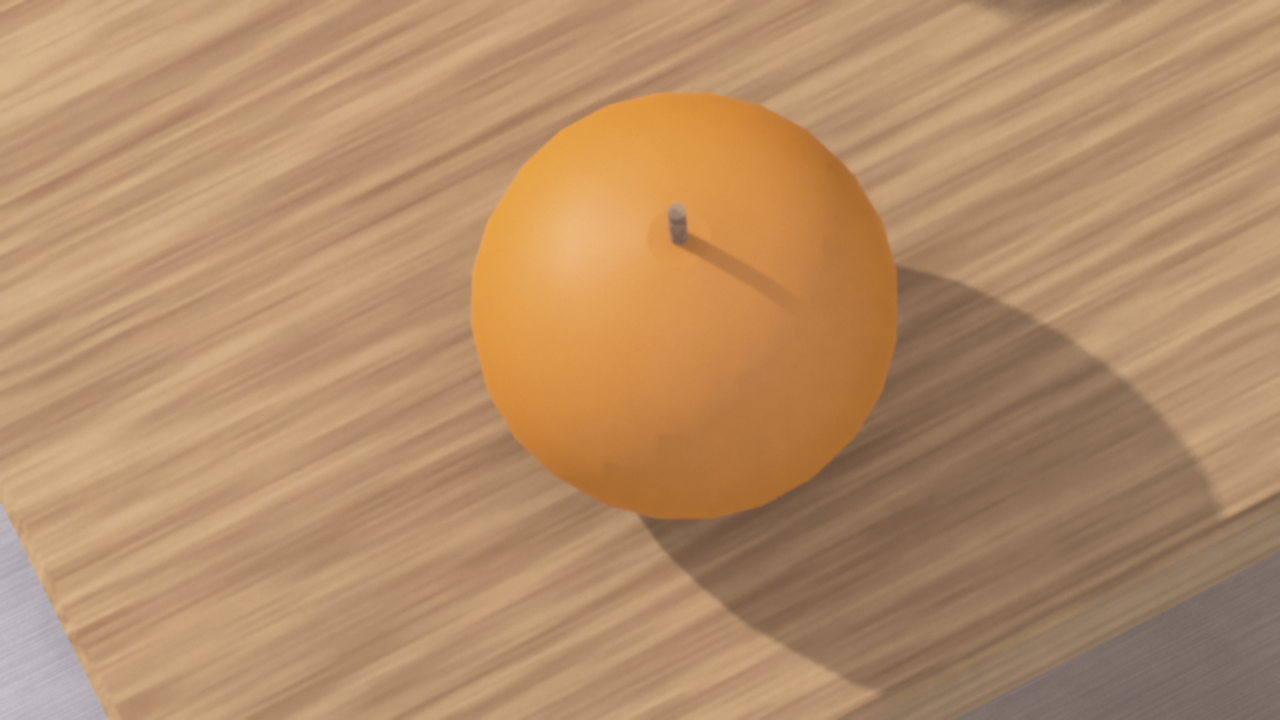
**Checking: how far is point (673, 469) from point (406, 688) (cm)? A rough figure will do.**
roughly 6 centimetres

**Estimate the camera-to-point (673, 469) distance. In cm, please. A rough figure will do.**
roughly 65 centimetres

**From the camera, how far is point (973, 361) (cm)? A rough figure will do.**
roughly 69 centimetres

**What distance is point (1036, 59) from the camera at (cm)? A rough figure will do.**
roughly 71 centimetres

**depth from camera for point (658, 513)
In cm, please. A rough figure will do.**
roughly 66 centimetres

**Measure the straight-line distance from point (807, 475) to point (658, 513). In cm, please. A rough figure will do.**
roughly 2 centimetres

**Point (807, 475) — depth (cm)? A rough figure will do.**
roughly 66 centimetres

